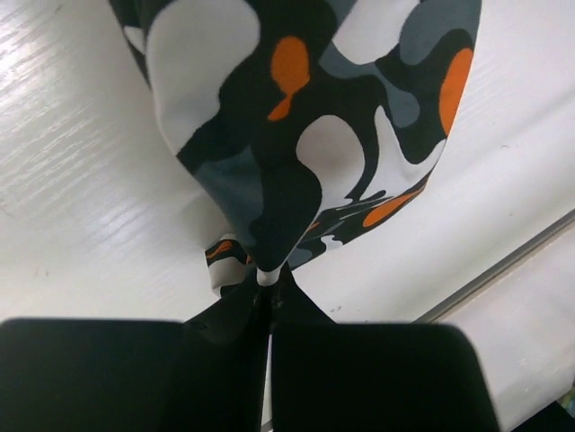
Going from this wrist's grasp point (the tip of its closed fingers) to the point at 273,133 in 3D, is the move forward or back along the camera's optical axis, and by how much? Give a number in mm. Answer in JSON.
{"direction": "back", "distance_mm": 31}

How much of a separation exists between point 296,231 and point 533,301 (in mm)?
364

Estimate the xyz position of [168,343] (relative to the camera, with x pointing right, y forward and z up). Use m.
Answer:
(-0.011, 0.033, -0.012)

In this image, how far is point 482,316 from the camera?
34.1 cm

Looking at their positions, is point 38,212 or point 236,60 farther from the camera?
point 38,212

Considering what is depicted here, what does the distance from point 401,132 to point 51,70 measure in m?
0.13

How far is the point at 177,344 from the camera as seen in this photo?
0.108 ft

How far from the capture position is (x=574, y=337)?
19.97 inches

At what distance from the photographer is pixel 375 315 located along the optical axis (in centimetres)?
28.1

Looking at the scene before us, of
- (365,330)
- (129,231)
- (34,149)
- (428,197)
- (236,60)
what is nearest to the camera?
(365,330)

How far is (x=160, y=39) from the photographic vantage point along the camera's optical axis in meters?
0.10

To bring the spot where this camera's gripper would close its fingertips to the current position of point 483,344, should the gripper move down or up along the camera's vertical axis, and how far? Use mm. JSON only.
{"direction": "down", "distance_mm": 119}

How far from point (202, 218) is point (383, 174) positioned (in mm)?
88

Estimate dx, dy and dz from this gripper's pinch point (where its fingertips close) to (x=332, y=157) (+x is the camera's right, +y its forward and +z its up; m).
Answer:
(0.023, -0.019, 0.039)

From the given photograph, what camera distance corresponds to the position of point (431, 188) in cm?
22.8

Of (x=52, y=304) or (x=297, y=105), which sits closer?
(x=297, y=105)

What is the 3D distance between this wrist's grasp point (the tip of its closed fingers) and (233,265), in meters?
0.03

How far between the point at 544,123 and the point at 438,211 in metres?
0.09

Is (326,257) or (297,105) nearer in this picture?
(297,105)

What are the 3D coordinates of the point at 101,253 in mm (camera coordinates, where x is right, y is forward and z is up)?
(-87, 163, -16)

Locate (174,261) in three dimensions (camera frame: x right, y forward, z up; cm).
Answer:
(-5.8, 18.1, -2.2)

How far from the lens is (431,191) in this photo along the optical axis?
229 mm

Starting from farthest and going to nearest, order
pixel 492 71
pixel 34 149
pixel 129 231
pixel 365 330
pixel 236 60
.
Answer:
pixel 492 71 → pixel 129 231 → pixel 34 149 → pixel 236 60 → pixel 365 330

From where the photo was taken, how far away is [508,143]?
0.770 ft

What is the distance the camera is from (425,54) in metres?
0.14

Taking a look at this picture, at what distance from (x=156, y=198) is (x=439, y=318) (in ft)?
0.88
